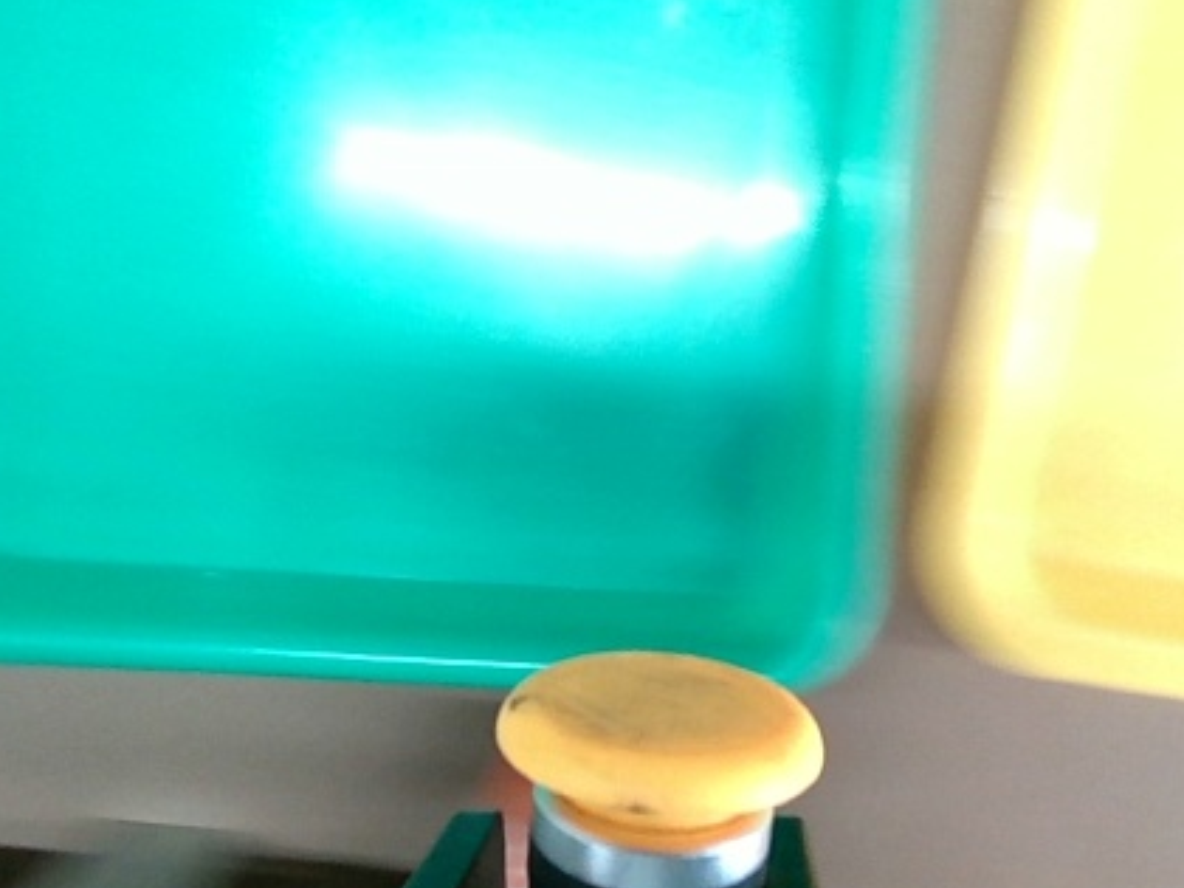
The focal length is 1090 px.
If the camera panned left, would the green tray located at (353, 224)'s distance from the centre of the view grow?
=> no
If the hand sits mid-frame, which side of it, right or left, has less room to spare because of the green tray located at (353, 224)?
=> left
